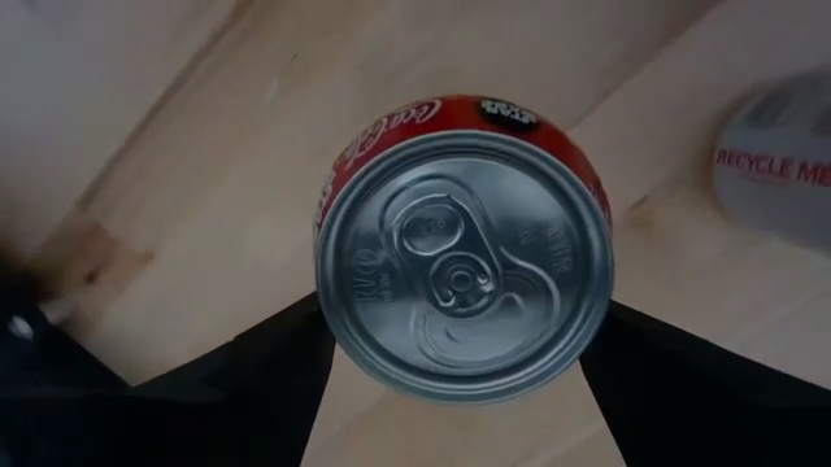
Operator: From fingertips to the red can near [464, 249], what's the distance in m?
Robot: 0.036 metres.
